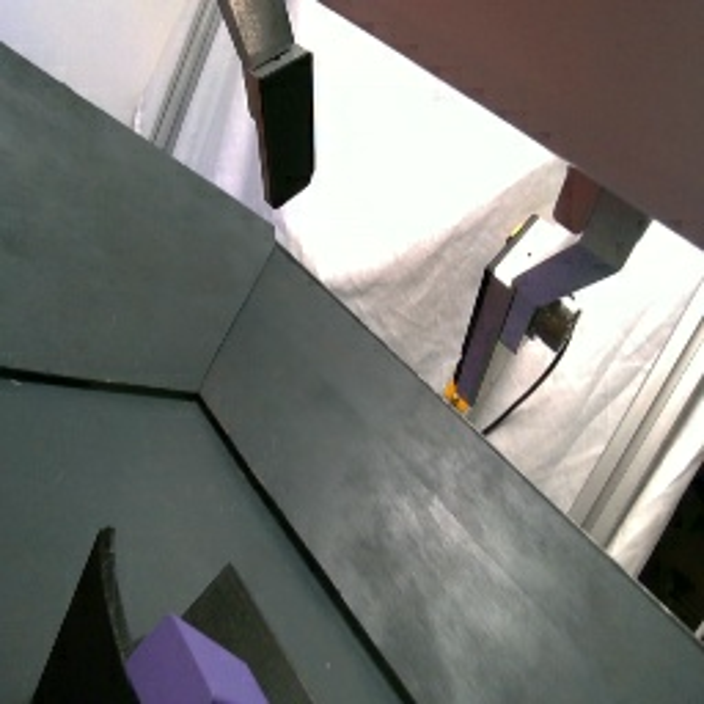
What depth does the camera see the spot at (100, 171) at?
0.414 m

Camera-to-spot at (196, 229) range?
0.511 m

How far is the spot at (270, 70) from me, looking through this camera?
0.139 m

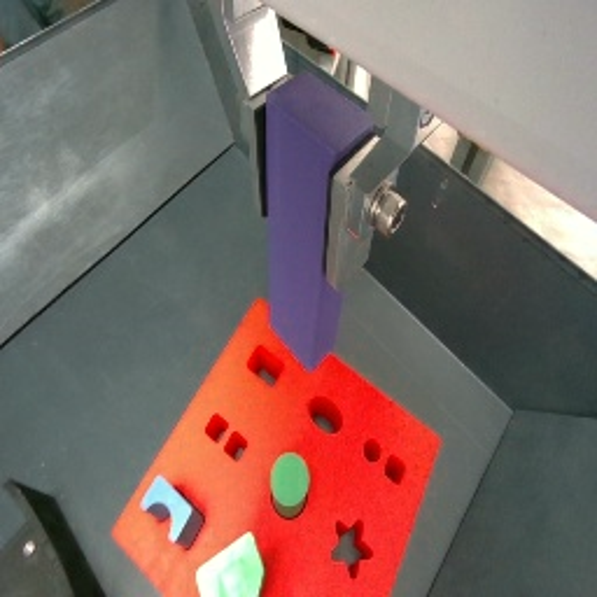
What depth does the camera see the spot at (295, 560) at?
0.324 m

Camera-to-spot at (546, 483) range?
0.355 m

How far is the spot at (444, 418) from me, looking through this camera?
0.427 m

